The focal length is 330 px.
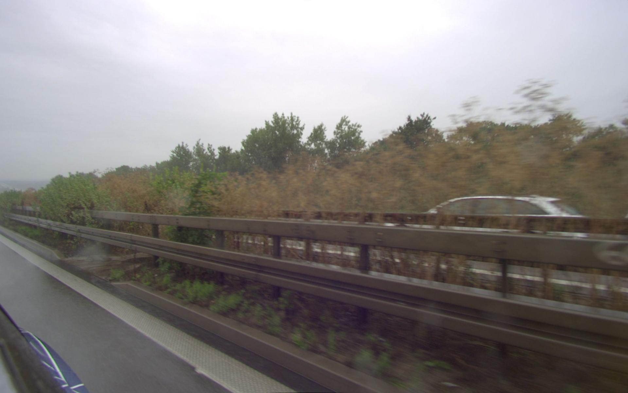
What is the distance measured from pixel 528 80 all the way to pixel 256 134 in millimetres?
46635

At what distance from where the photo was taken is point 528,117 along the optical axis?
3132 millimetres

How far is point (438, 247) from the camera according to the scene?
2709 millimetres

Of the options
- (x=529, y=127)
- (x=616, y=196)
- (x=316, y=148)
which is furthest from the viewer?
(x=316, y=148)

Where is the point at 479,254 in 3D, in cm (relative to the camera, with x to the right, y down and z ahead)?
(134, 46, 258)

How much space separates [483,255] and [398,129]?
3065cm

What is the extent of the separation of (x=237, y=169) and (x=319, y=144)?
16799mm

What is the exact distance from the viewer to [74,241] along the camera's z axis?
1042 centimetres

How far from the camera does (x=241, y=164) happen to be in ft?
149

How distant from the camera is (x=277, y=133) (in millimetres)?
40564

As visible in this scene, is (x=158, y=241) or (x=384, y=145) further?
(x=384, y=145)

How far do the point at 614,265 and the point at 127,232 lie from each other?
11788 mm

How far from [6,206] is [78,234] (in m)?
16.0

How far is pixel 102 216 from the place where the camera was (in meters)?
8.81

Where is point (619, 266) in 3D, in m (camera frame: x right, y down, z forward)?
(1.92, 0.43, 2.02)

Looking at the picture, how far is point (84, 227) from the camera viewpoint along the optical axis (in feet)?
30.9

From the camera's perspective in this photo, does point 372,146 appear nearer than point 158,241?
No

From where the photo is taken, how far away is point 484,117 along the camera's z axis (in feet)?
10.8

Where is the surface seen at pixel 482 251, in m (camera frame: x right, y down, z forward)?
(1.33, 0.42, 2.51)

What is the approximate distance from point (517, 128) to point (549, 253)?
4.25 feet

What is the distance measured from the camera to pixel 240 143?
47.5 meters

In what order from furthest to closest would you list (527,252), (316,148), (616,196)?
(316,148)
(616,196)
(527,252)

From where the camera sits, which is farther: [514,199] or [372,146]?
[372,146]
